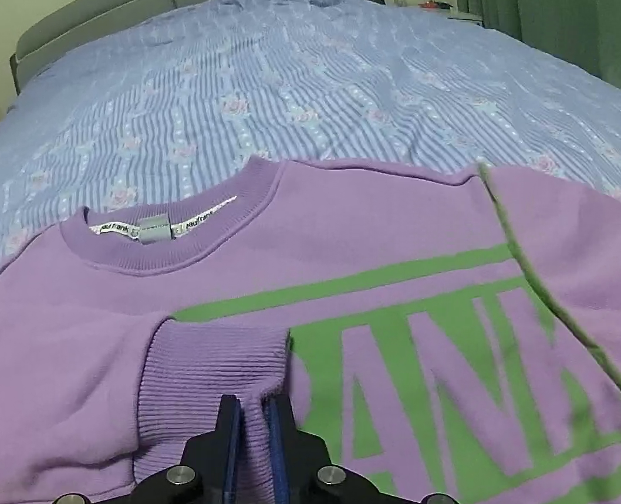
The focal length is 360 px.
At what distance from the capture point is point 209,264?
17.5 centimetres

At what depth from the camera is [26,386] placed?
12.2cm

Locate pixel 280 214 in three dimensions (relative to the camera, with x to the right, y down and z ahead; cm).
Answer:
(-1.6, -2.0, 19.3)

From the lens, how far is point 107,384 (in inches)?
4.59

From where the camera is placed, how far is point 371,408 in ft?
0.40

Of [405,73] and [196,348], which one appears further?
[405,73]

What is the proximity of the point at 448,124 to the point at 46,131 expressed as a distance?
0.54 meters

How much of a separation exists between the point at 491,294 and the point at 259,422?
0.11m

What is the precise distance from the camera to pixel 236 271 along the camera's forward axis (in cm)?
17.0

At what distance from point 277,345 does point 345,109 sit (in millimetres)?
218

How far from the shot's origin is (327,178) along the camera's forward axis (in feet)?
0.69

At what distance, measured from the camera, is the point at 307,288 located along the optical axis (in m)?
0.16

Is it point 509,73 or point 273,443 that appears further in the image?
point 509,73

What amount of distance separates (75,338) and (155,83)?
1.377 ft

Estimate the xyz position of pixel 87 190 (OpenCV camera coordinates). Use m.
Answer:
(-0.172, -0.055, 0.246)

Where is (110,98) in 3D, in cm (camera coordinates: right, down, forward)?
(-27.9, -23.9, 44.2)

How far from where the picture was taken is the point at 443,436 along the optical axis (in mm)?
110

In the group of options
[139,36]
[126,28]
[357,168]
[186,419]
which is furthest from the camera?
[126,28]

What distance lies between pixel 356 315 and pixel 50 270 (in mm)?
182

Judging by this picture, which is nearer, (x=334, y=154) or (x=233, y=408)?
(x=233, y=408)

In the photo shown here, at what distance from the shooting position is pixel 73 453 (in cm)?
9.9

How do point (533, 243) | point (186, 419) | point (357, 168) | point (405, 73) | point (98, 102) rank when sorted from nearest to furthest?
point (186, 419) → point (533, 243) → point (357, 168) → point (405, 73) → point (98, 102)

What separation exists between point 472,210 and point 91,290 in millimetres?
207
